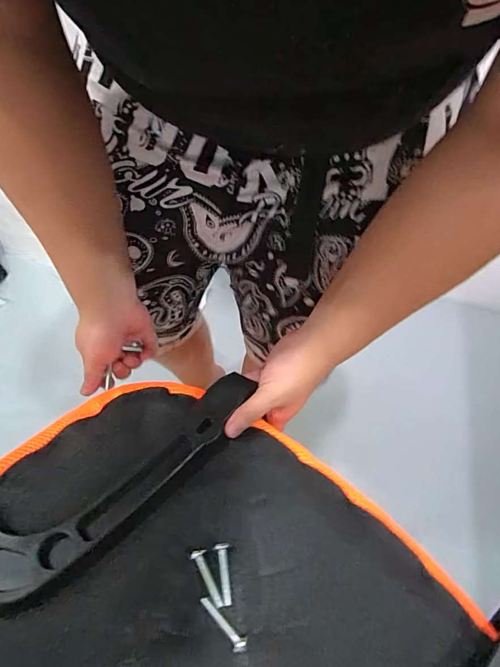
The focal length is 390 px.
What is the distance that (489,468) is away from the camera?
1.15m

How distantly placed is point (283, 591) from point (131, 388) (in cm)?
21.3

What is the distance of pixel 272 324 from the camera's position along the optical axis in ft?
1.54

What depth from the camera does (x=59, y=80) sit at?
0.28m

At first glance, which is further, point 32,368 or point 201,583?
point 32,368

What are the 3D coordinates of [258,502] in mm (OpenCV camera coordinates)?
(7, 135, 308)

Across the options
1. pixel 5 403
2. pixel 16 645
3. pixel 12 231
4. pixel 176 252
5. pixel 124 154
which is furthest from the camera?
pixel 12 231

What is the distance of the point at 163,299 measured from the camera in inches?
18.56

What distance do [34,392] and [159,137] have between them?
37.35 inches

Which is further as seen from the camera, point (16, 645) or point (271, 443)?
point (271, 443)

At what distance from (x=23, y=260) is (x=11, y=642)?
111.4 centimetres

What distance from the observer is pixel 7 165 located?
0.931 ft

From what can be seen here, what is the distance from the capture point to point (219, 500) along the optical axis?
1.014ft

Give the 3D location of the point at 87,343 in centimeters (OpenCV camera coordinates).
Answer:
(-16.1, 1.0, 38.1)

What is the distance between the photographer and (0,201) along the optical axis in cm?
110.3

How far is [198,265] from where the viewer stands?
1.535ft

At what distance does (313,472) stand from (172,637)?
15.2 centimetres

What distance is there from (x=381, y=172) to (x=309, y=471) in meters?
0.26

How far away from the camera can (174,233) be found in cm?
40.4

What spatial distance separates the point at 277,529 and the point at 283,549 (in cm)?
1.4

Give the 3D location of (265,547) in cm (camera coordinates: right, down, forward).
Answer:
(1.1, 16.0, 28.8)

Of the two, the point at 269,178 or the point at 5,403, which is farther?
the point at 5,403

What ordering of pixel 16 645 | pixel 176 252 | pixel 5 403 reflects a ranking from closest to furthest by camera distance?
1. pixel 16 645
2. pixel 176 252
3. pixel 5 403
